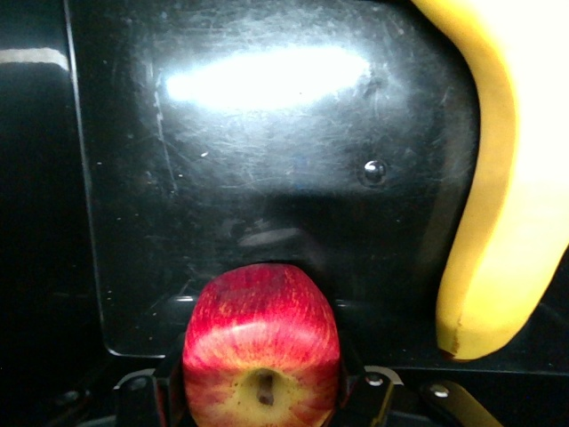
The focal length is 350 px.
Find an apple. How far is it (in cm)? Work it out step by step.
Location: (261, 355)
Endpoints: (184, 345), (339, 345)
Apparent size = 339 - 184 = 155 px
True size ≈ 5.8 cm
Depth = focal length × true size / apparent size = 350 × 5.8 / 155 = 13.1 cm
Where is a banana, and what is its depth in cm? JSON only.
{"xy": [512, 235], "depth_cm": 13.7}
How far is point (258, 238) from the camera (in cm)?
18.0
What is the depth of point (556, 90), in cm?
12.1
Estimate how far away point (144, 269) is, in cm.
18.7
